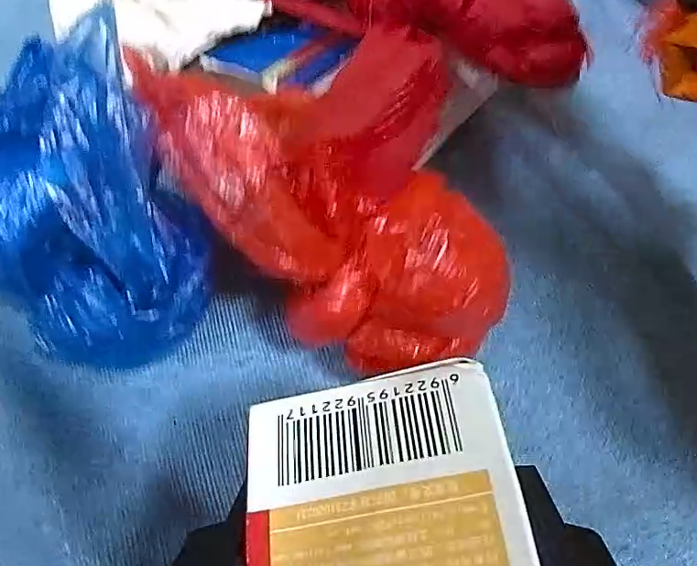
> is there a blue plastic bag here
Yes.
